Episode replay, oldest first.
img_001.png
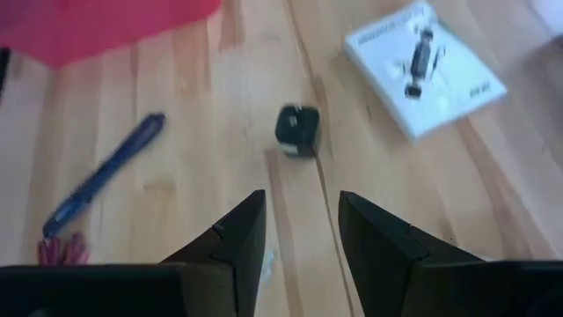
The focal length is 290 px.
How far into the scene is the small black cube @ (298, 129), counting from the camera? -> 220 mm.
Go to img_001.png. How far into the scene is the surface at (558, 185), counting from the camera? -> 208 mm.
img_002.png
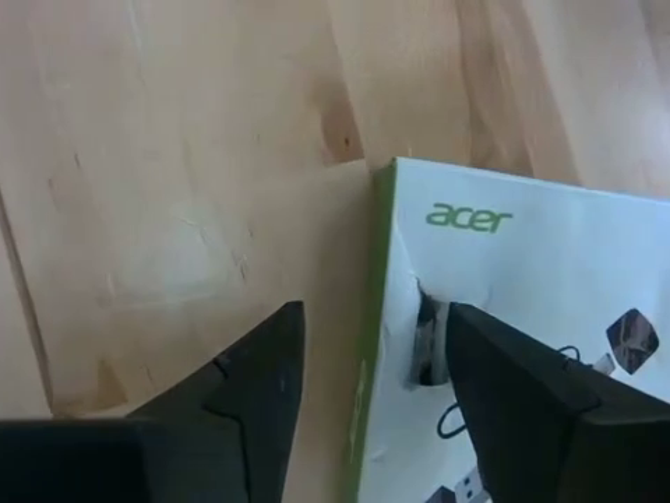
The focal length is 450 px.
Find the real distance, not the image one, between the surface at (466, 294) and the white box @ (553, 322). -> 23 mm.
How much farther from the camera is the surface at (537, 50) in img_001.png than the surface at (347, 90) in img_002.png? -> 132 mm.
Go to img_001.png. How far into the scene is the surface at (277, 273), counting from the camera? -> 224 mm.
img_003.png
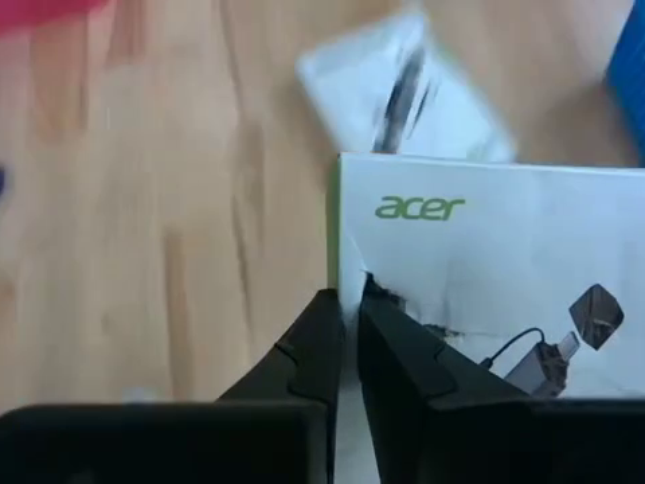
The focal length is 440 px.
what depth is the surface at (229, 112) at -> 276 mm.
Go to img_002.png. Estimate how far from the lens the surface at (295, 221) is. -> 113 mm.
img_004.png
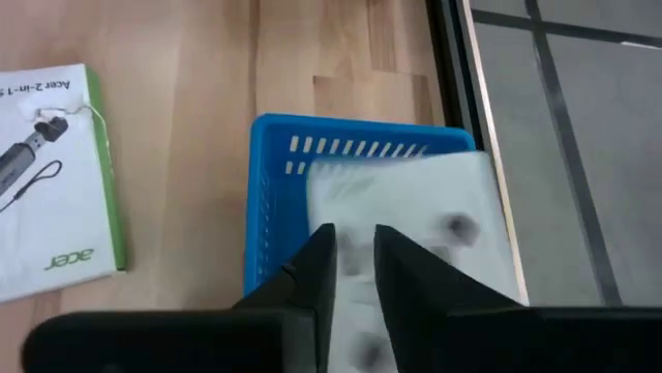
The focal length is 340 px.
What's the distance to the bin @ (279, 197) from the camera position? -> 197 mm.
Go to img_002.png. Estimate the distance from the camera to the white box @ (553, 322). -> 107 mm.
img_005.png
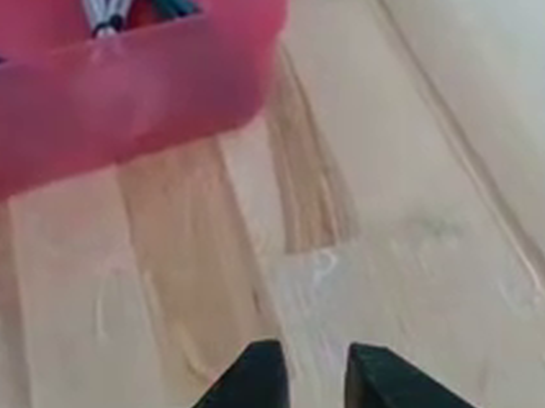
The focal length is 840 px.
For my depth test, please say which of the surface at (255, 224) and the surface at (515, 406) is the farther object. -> The surface at (255, 224).
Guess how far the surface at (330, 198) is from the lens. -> 331 mm.
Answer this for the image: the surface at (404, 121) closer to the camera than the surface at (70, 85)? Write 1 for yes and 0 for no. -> 0
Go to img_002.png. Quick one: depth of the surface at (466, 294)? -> 104 mm.
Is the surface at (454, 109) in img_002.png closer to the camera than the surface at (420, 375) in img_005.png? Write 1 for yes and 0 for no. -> 0
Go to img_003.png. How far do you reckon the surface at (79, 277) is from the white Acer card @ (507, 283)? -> 233 mm.
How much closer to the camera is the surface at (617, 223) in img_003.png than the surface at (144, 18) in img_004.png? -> 114 mm.
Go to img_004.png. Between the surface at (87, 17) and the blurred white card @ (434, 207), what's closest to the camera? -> The blurred white card @ (434, 207).
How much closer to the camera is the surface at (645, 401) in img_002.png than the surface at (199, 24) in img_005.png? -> 239 mm.
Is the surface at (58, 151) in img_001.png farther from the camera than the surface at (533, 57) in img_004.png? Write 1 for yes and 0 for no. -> 0
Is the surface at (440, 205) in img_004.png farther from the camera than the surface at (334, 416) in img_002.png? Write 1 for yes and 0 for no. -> 1
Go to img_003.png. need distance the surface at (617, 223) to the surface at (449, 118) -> 157 mm.
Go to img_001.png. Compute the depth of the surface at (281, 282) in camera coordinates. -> 221 mm.
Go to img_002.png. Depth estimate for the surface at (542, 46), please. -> 121 mm.
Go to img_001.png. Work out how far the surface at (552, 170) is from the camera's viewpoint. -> 212 mm.
